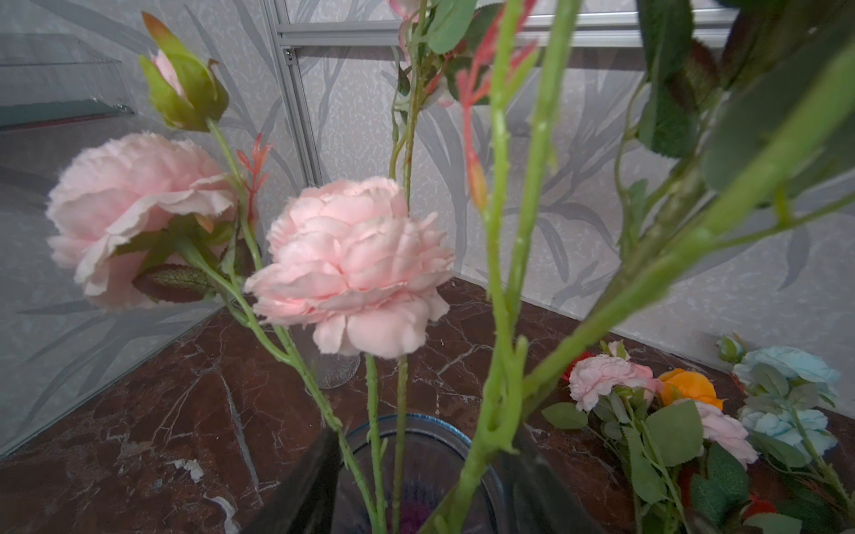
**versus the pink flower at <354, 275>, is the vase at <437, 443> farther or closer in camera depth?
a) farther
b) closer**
a

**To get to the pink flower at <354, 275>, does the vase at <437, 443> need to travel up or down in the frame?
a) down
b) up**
b

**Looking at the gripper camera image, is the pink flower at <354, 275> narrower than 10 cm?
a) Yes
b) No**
a

